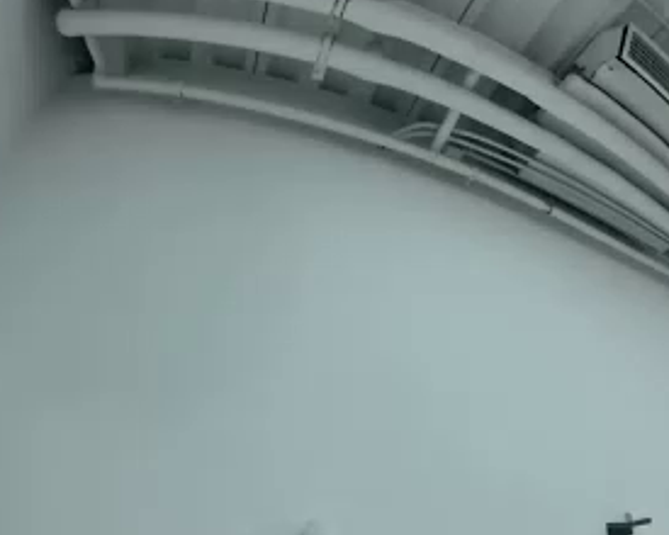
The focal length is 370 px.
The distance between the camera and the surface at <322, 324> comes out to 982 mm.
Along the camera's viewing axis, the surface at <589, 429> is 1015 mm out.
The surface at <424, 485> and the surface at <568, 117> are 1388 mm apart.
